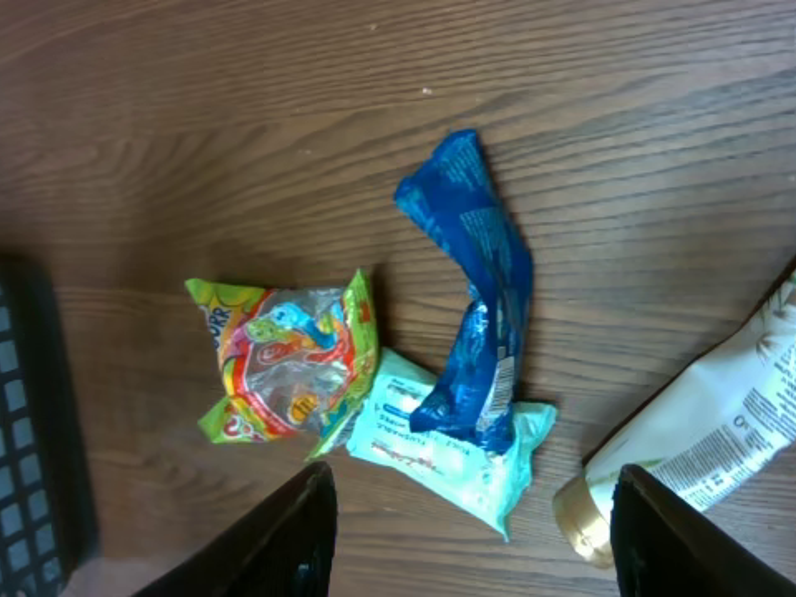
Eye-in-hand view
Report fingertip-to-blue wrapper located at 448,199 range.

The fingertips are 21.5 cm from the blue wrapper located at 448,199.

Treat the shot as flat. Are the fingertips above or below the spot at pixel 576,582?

The fingertips appear above the spot at pixel 576,582 in the shot.

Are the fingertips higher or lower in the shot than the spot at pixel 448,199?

The fingertips are lower in the shot.

